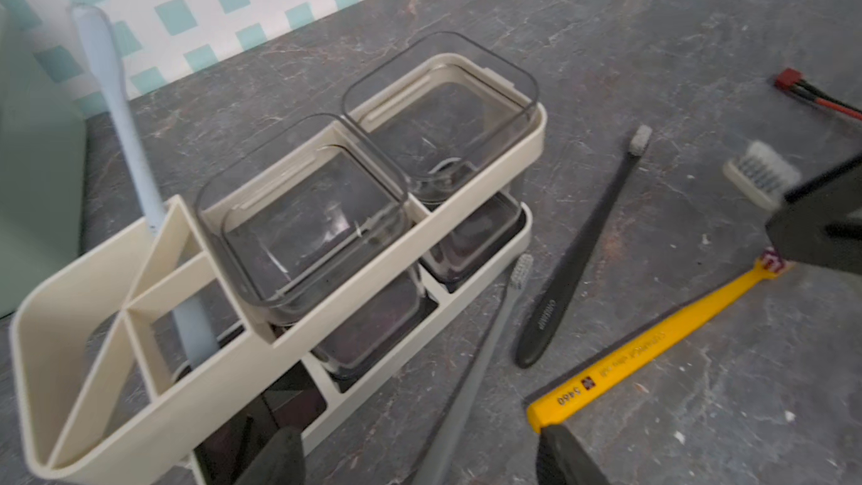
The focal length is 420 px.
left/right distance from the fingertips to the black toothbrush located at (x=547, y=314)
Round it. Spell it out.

right by seven centimetres

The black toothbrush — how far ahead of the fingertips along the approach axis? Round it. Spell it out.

thirteen centimetres

